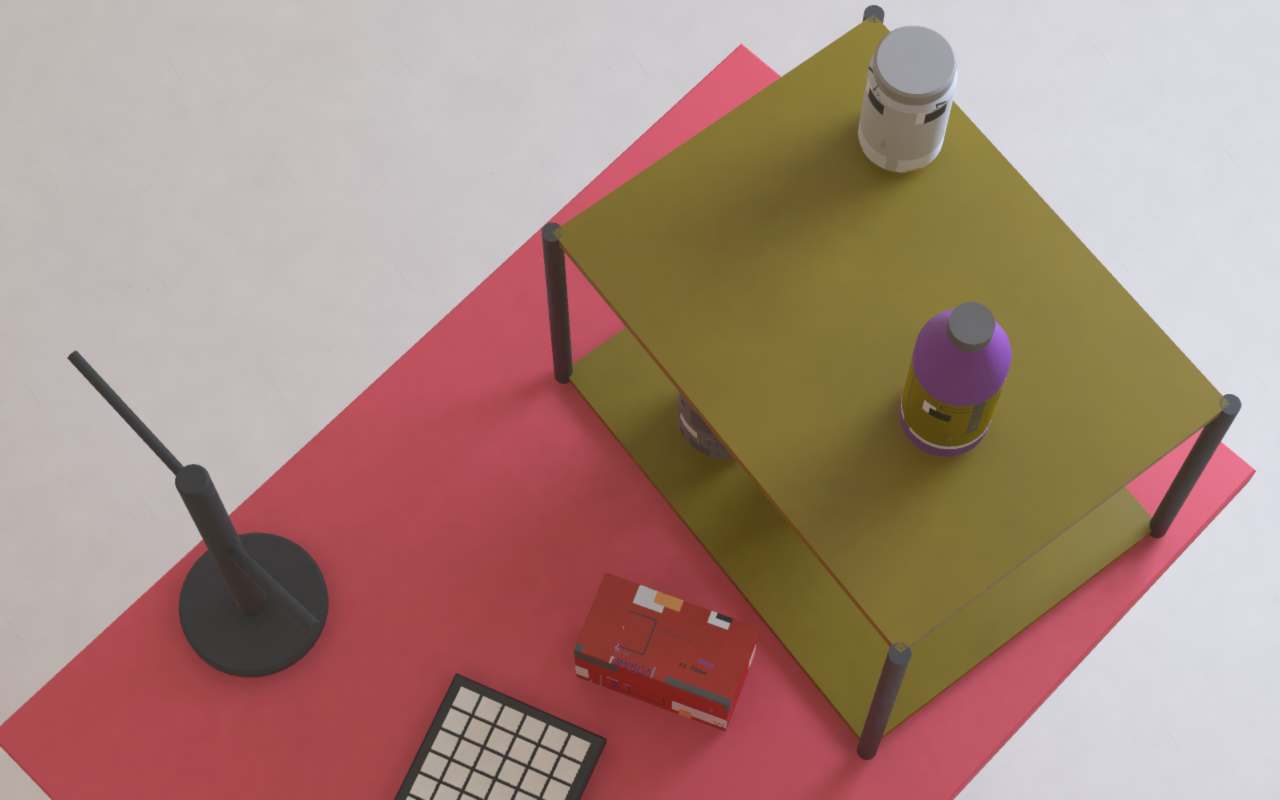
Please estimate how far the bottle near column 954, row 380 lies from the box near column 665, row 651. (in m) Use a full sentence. A string stretched from the bottle near column 954, row 380 to the box near column 665, row 651 would measure 0.4 m.
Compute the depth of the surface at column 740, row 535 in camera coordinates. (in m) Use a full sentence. The camera sees the surface at column 740, row 535 at a depth of 2.0 m.
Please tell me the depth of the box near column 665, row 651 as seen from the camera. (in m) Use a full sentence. Looking through the camera, the box near column 665, row 651 is about 1.9 m away.
